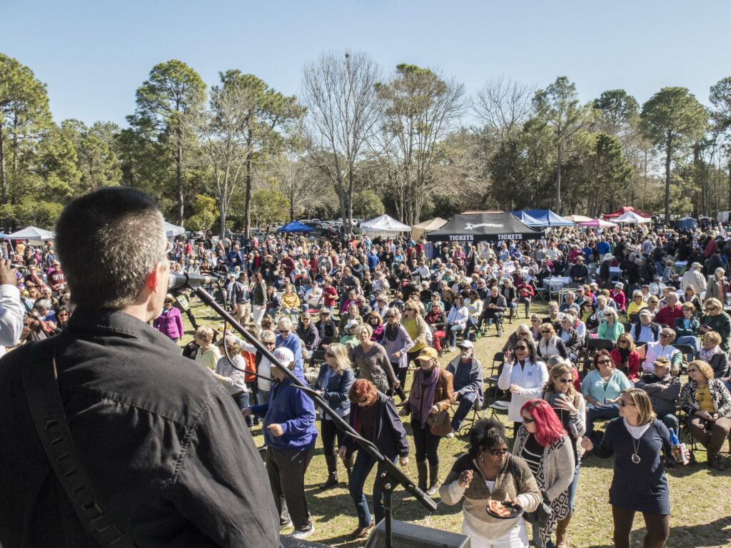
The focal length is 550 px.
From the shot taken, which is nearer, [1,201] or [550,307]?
[550,307]

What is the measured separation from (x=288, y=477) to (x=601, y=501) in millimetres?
3265

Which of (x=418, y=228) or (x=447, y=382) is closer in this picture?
(x=447, y=382)

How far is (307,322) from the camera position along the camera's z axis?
10.6m

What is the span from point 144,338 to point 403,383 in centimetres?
874

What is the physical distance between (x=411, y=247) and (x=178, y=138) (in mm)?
22407

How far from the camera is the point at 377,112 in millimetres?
35625

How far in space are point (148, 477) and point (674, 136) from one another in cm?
5727

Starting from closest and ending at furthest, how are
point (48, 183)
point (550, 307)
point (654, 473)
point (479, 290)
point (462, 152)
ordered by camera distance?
point (654, 473)
point (550, 307)
point (479, 290)
point (48, 183)
point (462, 152)

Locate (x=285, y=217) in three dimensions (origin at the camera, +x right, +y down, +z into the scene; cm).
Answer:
(-727, -518, 5031)

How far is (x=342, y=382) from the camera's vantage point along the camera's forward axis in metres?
5.91

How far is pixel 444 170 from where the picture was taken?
4012 cm

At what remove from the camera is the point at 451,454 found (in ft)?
22.6

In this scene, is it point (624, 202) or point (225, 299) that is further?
point (624, 202)

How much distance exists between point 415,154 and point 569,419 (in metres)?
35.4

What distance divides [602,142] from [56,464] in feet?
166

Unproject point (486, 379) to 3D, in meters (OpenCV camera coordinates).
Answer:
(2.04, 1.77, 9.27)

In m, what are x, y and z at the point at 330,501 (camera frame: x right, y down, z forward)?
(-0.38, 2.43, 5.88)

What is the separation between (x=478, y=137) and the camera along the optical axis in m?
48.8

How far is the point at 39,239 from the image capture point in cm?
2531

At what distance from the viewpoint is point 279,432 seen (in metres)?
4.59

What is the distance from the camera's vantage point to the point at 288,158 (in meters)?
47.1

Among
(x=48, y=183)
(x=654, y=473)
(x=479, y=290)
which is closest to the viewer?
(x=654, y=473)
